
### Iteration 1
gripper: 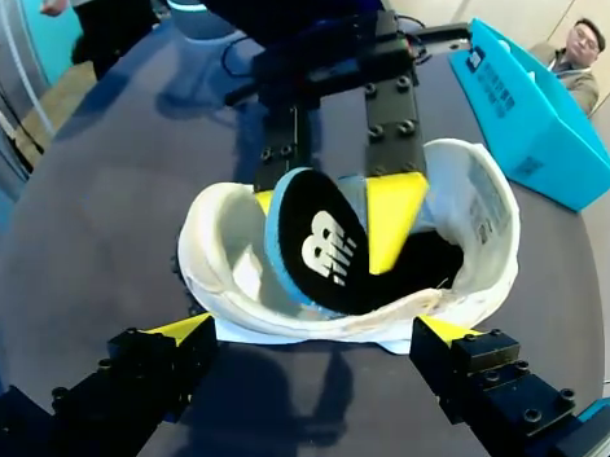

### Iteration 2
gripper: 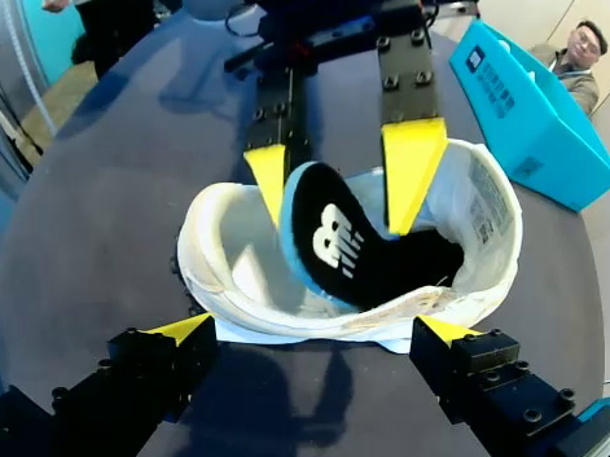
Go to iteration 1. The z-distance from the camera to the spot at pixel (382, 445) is 169 millimetres.
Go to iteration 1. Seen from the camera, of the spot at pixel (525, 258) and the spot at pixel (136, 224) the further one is the spot at pixel (525, 258).
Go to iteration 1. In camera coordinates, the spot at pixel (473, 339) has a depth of 73 millimetres.
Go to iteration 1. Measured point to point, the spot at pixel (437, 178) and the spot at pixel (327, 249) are 74 millimetres apart.
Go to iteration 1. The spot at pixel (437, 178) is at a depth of 130 millimetres.
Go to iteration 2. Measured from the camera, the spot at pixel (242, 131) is 282 millimetres away.
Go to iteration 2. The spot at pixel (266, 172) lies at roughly 119 millimetres from the camera.
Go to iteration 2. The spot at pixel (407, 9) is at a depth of 83 millimetres.
